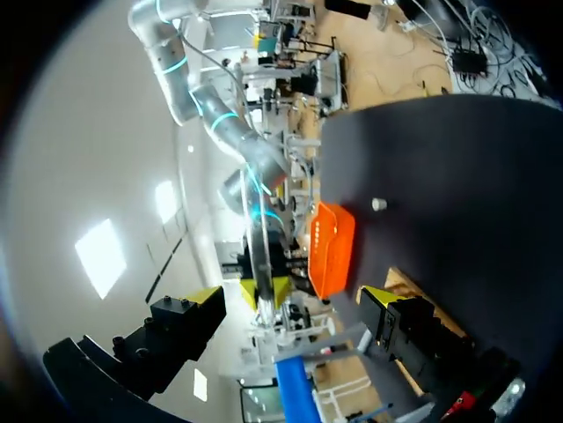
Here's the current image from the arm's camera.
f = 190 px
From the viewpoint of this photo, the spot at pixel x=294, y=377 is 310 mm away.
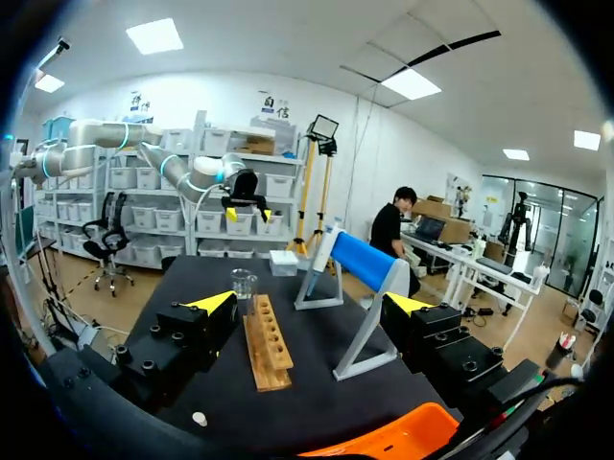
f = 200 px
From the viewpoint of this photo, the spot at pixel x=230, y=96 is 2068 mm away.
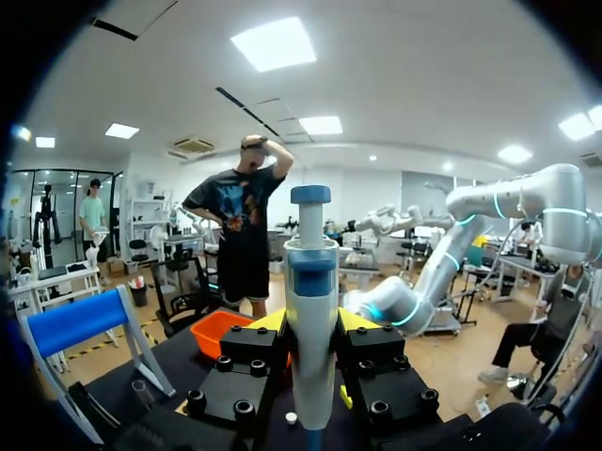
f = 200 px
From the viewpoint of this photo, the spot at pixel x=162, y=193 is 3849 mm away.
